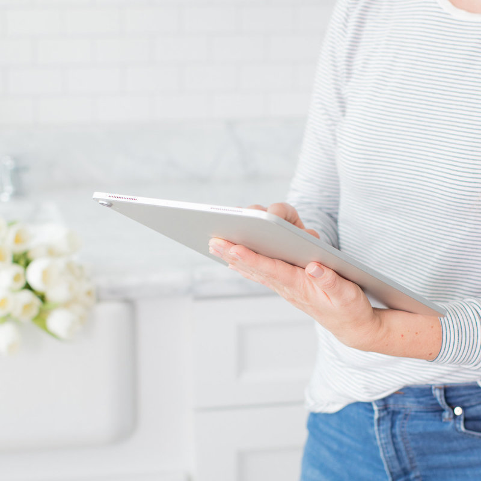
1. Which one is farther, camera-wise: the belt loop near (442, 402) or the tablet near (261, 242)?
belt loop
